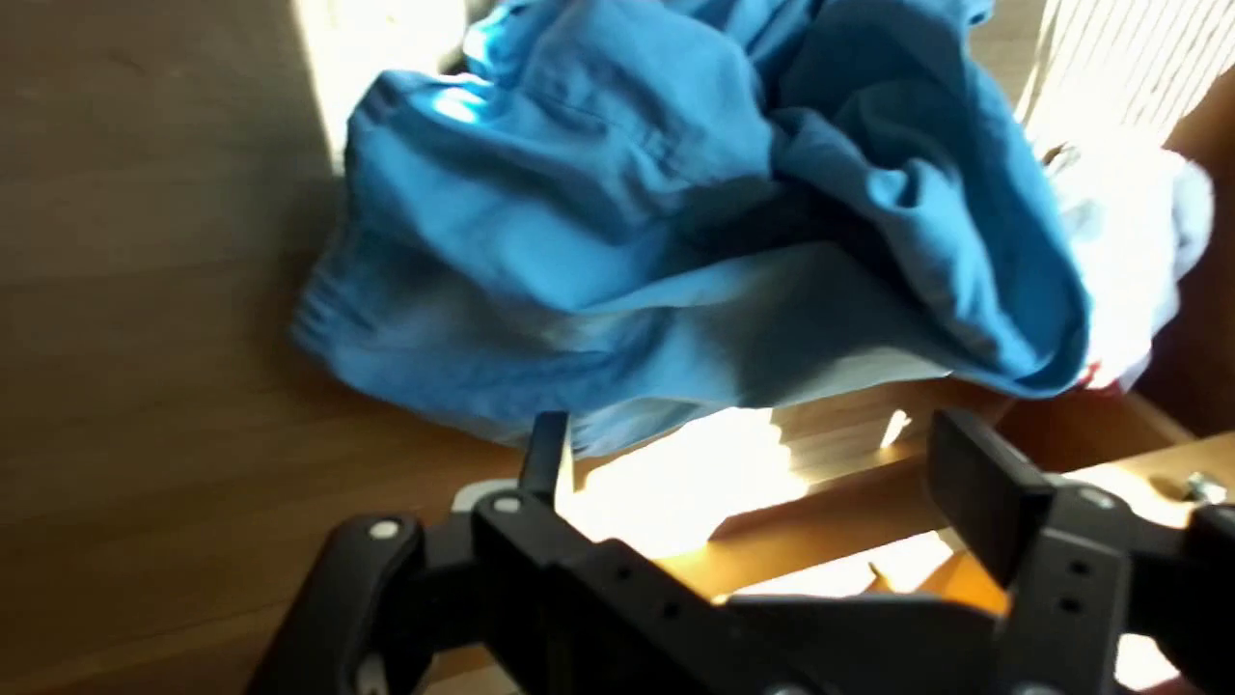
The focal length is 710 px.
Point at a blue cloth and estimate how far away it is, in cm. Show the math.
Location: (602, 262)
Edges: (343, 227), (1060, 227)
Size in pixels = 1060 − 343 = 717 px
True size ≈ 28.7 cm
Distance from the camera = focal length × true size ÷ size in pixels = 710 × 28.7 ÷ 717 = 28.4 cm
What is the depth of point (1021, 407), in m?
0.639
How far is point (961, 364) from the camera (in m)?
0.296
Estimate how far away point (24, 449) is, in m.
0.373
